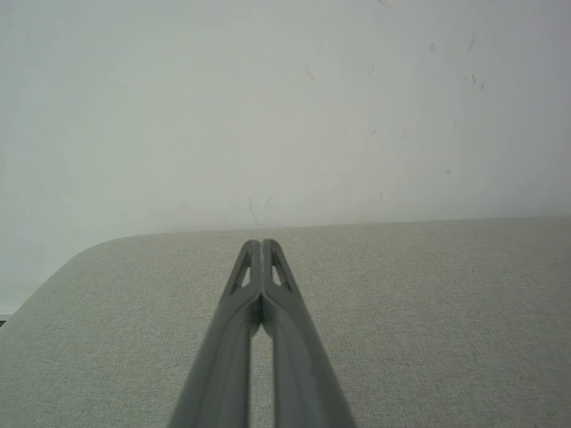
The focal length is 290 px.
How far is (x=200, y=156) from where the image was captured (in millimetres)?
496

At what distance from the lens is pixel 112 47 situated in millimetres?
406

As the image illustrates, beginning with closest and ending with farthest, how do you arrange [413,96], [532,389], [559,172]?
[532,389]
[413,96]
[559,172]

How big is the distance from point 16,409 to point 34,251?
19.44 inches

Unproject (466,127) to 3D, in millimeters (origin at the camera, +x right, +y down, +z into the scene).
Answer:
(312, -150, 511)

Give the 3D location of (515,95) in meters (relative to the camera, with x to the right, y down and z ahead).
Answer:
(0.386, -0.200, 0.490)

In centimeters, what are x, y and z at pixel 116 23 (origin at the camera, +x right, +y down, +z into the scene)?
(-24.2, -27.4, 39.1)

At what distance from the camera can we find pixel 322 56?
0.433 meters

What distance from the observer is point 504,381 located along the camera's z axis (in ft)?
0.719

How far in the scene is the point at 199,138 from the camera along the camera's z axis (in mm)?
480

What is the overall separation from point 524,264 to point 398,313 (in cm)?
16.9

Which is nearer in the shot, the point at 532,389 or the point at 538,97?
the point at 532,389

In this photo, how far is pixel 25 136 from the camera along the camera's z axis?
466 mm

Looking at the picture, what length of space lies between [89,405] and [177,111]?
1.298 feet

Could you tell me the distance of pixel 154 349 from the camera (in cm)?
26.7

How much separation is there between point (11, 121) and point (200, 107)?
1.082 ft

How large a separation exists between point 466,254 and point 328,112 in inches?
11.22

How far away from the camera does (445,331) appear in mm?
260

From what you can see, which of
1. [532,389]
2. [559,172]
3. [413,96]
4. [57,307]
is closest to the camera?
[532,389]

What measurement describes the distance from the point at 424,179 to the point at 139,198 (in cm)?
53.3

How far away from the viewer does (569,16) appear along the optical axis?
1.432 feet

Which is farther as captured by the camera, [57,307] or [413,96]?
[413,96]

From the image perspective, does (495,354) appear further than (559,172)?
No
